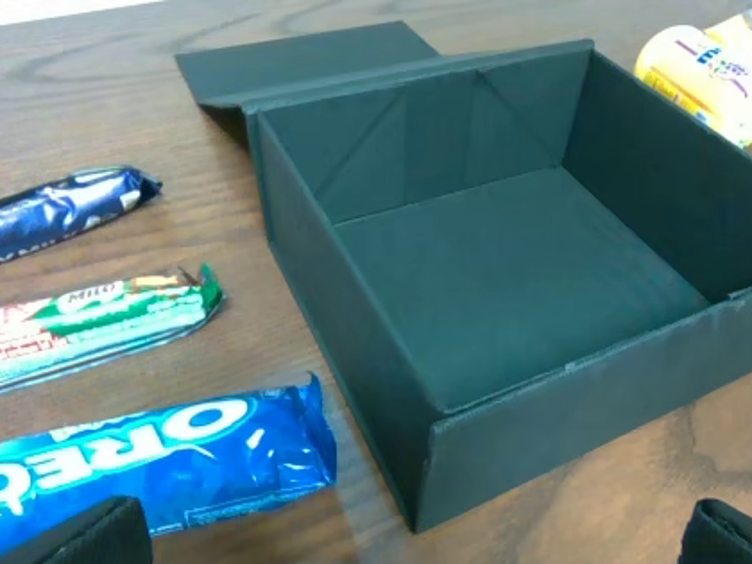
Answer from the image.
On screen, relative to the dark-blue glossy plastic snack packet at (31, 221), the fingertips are lower.
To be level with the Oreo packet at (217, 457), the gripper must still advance 8.6 centimeters.
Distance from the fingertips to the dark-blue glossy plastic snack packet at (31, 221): 28.8 centimeters.
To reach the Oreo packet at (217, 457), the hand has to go left.
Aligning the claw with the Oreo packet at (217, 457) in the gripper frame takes 6.5 centimeters left and 5.5 centimeters down.
